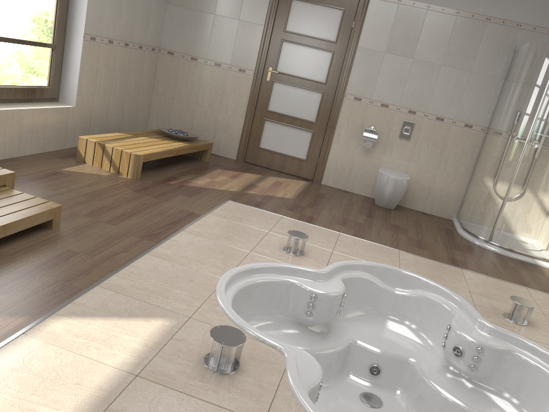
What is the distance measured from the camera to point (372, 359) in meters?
3.23

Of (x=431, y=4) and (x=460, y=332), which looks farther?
(x=431, y=4)

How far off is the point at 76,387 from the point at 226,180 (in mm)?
3351

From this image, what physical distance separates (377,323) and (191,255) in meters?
1.45

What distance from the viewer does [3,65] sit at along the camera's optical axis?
392cm

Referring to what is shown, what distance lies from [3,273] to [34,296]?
0.26 m

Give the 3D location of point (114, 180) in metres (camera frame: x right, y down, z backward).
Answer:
(-1.32, -0.21, -4.06)

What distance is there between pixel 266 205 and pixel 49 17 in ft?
8.12

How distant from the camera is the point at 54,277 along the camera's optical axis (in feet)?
7.77

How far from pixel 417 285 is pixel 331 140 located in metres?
2.54

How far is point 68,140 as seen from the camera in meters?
4.70

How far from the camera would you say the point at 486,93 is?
17.0 feet

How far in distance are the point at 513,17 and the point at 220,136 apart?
3.38 meters

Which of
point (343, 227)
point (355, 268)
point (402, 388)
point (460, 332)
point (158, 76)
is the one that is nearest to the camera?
point (460, 332)

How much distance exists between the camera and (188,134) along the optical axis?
546 cm

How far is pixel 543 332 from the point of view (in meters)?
3.09

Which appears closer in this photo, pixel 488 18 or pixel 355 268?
pixel 355 268

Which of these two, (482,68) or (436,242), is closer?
(436,242)

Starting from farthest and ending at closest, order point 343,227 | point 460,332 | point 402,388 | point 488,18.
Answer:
point 488,18 → point 343,227 → point 402,388 → point 460,332

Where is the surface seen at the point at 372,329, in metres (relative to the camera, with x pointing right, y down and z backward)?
(0.69, 0.87, -3.47)

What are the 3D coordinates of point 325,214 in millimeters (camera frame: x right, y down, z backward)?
(472, 82, -4549)

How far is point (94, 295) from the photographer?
2297mm

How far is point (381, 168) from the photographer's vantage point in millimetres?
5441
